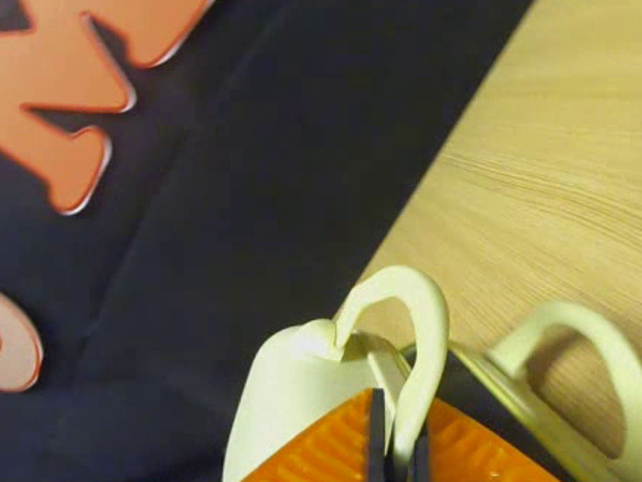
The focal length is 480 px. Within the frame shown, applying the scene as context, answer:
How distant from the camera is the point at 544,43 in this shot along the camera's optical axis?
47.9cm

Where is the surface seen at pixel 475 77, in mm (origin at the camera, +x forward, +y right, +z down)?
(605, 216, -264)

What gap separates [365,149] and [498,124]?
0.611 feet

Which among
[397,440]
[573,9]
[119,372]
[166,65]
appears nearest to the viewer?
[397,440]

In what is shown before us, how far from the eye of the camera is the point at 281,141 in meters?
0.59

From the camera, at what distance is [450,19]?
1.881ft

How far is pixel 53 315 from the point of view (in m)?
0.61

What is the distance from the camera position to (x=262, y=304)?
2.197 ft

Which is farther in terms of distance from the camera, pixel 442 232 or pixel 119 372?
pixel 119 372

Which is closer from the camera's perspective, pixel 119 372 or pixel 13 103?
pixel 13 103

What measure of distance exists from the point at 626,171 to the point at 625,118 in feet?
0.20

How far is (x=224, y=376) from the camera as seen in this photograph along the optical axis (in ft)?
2.31

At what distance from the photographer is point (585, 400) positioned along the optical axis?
232mm

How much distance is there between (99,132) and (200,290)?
0.904 ft

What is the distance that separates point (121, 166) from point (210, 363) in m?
0.35

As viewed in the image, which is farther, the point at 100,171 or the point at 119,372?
the point at 119,372

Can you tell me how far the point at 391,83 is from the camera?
59.2cm

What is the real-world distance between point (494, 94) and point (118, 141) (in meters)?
0.50

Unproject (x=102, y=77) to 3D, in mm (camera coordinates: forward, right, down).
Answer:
(516, -285, -221)

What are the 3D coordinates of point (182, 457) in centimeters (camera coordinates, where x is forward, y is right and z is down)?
(73.2, -25.7, 43.7)

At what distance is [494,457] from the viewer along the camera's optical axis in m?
0.10

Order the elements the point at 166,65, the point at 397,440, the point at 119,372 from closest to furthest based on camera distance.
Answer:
the point at 397,440 < the point at 166,65 < the point at 119,372

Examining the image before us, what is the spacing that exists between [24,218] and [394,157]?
20.81 inches
